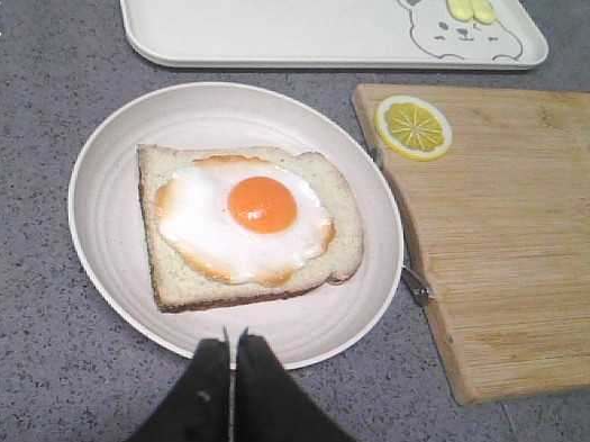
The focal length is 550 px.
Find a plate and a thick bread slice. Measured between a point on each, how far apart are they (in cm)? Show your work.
Plate: at (311, 326), depth ≈ 31.5 cm
Thick bread slice: at (181, 289), depth ≈ 29.9 cm
Difference across the image ≈ 7.7 cm
Depth difference = 31.5 − 29.9 = 1.6 cm
Straight-line distance = √(difference across the image² + depth difference²) = √(7.7² + 1.6²) = 7.9 cm
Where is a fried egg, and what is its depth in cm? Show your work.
Location: (242, 218)
Edges: (197, 159), (288, 279)
Apparent size = √((288 − 197)² + (279 − 159)²) = 151 px
Real size ≈ 9.2 cm
Distance = focal length × real size / apparent size = 550 × 9.2 / 151 = 33.5 cm
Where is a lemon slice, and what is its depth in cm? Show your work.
Location: (411, 124)
Edges: (377, 109), (450, 146)
Apparent size = √((450 − 377)² + (146 − 109)²) = 82 px
Real size ≈ 6.0 cm
Distance = focal length × real size / apparent size = 550 × 6.0 / 82 = 40.2 cm
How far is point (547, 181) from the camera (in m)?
0.411
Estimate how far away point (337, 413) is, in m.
0.300
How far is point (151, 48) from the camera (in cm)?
39.4
